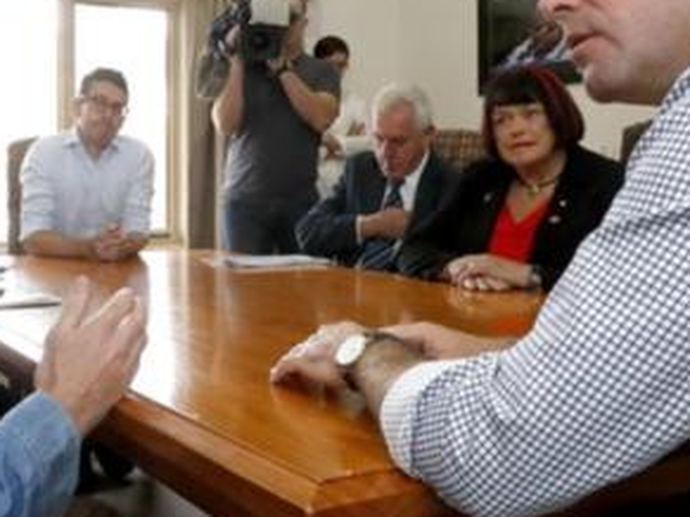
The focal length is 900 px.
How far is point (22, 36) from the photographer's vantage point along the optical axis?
4.39 m

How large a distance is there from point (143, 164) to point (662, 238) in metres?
2.57

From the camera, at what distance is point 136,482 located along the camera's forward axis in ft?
8.55

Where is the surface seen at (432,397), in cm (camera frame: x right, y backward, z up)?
(6, -74, -11)

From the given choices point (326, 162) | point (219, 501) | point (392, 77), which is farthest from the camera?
point (392, 77)

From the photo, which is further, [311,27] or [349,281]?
[311,27]

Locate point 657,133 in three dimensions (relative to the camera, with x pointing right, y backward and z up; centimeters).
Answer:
(24, -74, 10)

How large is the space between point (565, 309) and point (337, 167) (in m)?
3.67

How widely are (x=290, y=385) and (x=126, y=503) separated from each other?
162 cm

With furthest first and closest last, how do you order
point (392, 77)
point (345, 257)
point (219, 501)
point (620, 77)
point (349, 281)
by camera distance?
point (392, 77) → point (345, 257) → point (349, 281) → point (620, 77) → point (219, 501)

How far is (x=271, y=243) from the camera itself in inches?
137

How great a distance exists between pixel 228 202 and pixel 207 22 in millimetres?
1595

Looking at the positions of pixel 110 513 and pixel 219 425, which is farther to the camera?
pixel 110 513

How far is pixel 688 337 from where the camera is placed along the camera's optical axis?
0.66 meters

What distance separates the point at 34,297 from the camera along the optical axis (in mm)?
1632

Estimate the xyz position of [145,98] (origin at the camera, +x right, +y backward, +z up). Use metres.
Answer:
(-1.10, -4.77, 0.88)

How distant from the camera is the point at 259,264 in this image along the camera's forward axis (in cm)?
223

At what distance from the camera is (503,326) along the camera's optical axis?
56.1 inches

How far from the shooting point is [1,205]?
4.47 metres

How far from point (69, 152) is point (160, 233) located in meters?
1.92

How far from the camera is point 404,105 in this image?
9.91ft

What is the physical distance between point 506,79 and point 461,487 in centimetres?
171

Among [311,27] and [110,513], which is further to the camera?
[311,27]
